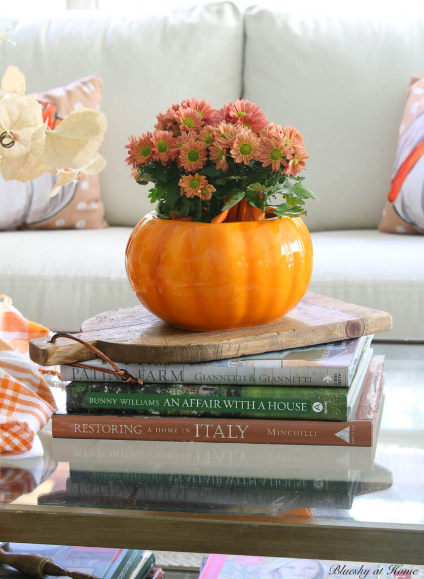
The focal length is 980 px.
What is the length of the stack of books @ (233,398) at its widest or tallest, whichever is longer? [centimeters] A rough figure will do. ~30 cm.
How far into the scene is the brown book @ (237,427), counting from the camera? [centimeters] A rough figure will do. ~88 cm.
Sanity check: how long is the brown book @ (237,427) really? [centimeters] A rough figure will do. ~29 cm.
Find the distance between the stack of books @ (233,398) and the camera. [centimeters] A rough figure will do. ~89 cm.
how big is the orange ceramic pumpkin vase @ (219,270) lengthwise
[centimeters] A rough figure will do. ~18 cm.
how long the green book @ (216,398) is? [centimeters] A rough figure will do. ~26 cm.
